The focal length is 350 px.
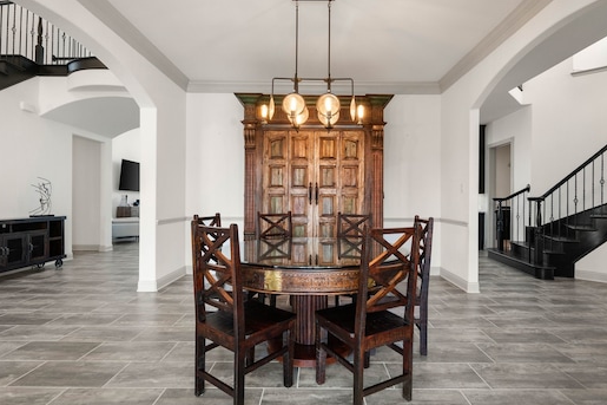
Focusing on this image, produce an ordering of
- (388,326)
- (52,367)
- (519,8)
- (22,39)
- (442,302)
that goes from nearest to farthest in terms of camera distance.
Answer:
1. (388,326)
2. (52,367)
3. (519,8)
4. (442,302)
5. (22,39)

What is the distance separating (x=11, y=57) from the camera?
5.40 meters

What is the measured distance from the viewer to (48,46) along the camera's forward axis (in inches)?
268

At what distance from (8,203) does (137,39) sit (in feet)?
11.6

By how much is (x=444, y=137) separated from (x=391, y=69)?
1.29m

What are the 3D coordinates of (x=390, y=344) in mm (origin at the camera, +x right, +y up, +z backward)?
(475, -769, -1898)

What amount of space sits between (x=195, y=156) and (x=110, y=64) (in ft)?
6.09

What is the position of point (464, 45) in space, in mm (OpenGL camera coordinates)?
(1802, 1742, -3978)

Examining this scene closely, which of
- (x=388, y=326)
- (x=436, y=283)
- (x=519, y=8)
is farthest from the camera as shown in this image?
(x=436, y=283)

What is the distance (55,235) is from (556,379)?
21.9 feet

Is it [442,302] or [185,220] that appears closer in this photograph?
[442,302]

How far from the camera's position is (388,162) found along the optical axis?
211 inches

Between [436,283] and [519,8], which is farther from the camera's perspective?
[436,283]

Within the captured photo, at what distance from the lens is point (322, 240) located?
3.07 meters

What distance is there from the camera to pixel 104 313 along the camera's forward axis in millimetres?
3437

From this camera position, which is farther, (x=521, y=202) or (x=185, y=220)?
(x=521, y=202)

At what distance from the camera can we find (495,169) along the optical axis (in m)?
8.43

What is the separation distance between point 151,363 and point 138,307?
144 cm

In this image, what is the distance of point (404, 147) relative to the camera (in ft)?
17.6

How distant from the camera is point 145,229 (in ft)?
14.2

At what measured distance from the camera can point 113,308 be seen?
11.8ft

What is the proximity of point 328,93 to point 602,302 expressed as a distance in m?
3.75

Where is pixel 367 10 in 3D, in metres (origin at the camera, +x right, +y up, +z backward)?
(0.58, 1.73, -3.25)
